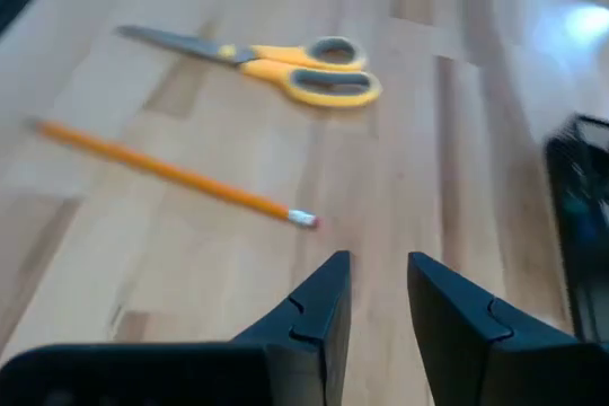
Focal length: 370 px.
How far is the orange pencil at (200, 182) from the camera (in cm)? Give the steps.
Actual size ≈ 18.1 cm
Opposite edges: (37, 124), (317, 224)
Size in the image = √((317 - 37)² + (224 - 124)²) = 297 px
Distance from the camera = focal length × actual size / size in the image = 370 × 18.1 / 297 = 22.5 cm
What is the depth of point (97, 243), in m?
0.20
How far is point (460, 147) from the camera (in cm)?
28.9
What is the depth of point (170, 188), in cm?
22.0
